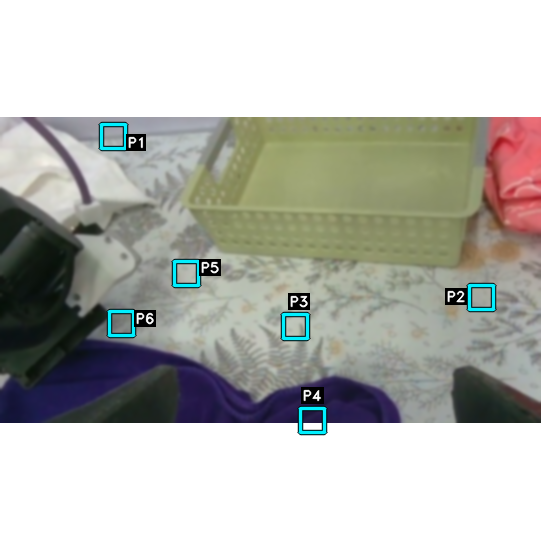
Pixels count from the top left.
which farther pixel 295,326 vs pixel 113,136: pixel 113,136
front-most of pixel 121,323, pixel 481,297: pixel 481,297
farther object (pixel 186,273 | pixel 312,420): pixel 186,273
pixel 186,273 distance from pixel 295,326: 6.1 in
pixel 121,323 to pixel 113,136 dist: 14.6 in
